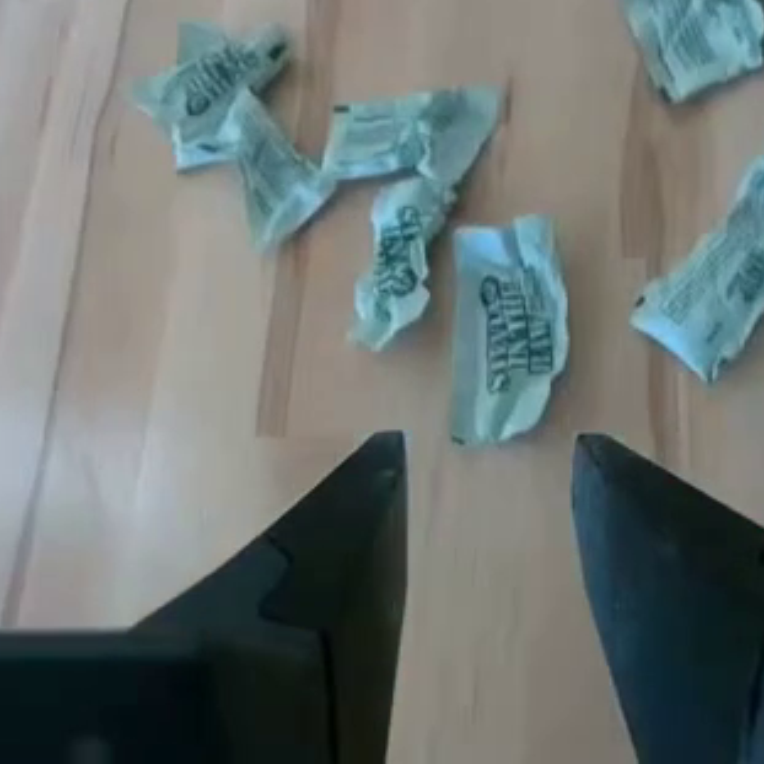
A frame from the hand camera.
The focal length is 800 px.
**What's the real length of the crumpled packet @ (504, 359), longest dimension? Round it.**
0.06m

